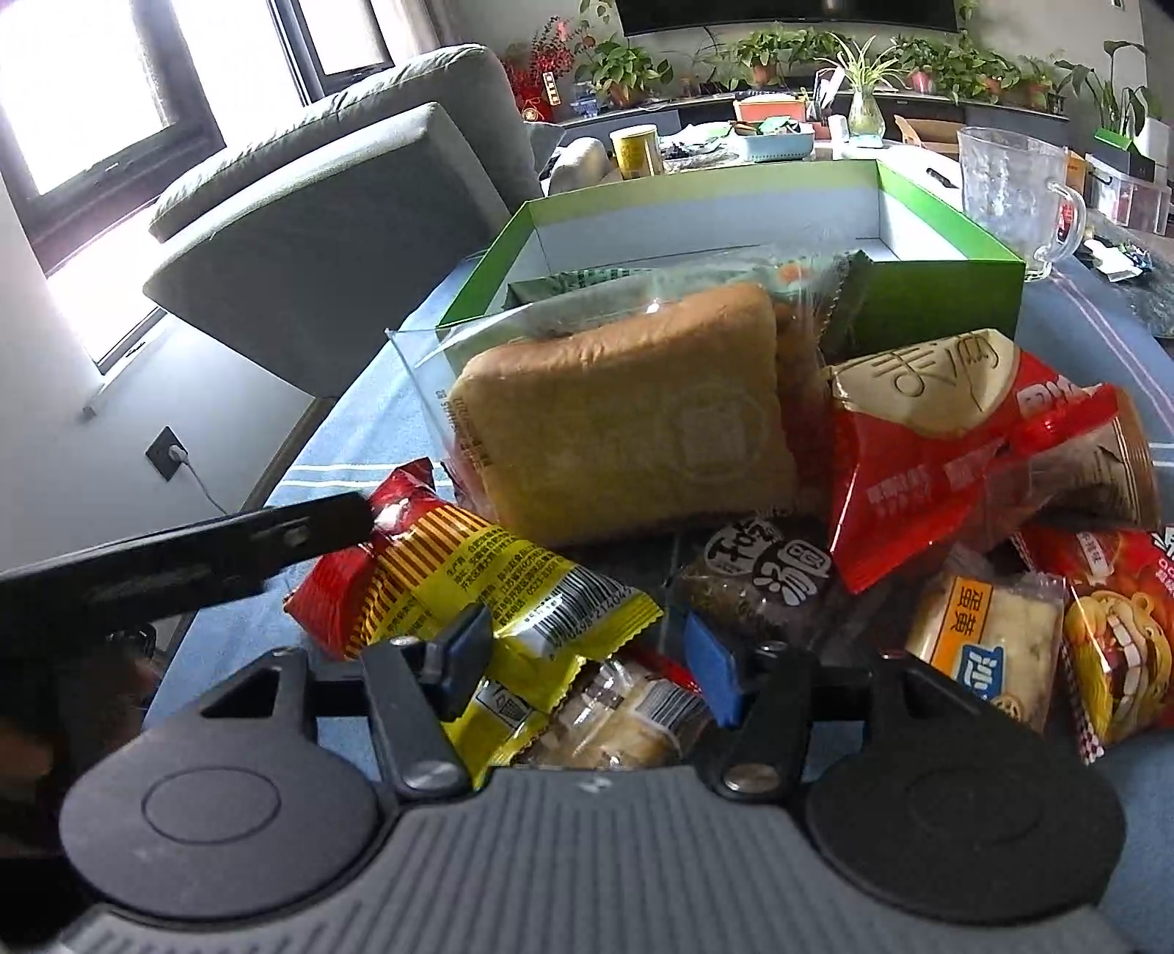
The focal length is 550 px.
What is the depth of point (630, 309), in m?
0.158
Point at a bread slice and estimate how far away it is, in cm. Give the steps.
Position in the image: (642, 422)
Edges: (464, 454), (776, 391)
Apparent size = √((776 - 464)² + (454 - 391)²) = 318 px
True size ≈ 9.9 cm
Distance = focal length × true size / apparent size = 550 × 9.9 / 318 = 17.1 cm
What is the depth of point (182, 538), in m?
0.114
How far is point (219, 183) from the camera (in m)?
0.512
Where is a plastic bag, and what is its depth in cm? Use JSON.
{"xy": [984, 630], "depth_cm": 10.7}
